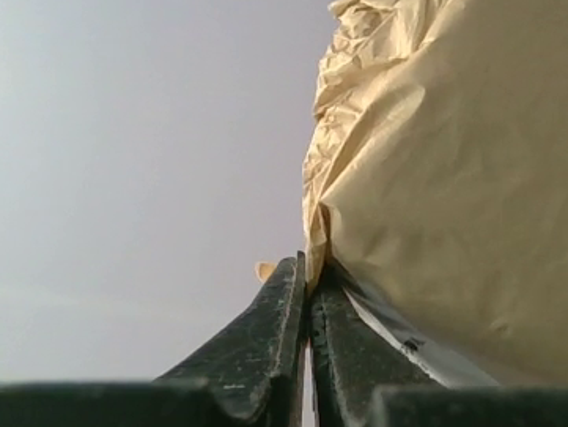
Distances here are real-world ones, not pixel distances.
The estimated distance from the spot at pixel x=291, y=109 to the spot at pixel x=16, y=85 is 27.5 cm.
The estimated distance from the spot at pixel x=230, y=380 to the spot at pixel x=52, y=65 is 58.6 cm.
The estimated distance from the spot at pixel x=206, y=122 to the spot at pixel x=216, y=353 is 50.7 cm.
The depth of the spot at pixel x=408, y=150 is 11.7 cm.
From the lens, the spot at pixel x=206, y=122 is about 58.2 cm away.
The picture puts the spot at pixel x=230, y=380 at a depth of 8.0 cm.
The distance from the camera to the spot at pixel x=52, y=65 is 59.9 cm.
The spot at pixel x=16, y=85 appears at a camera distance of 61.1 cm.
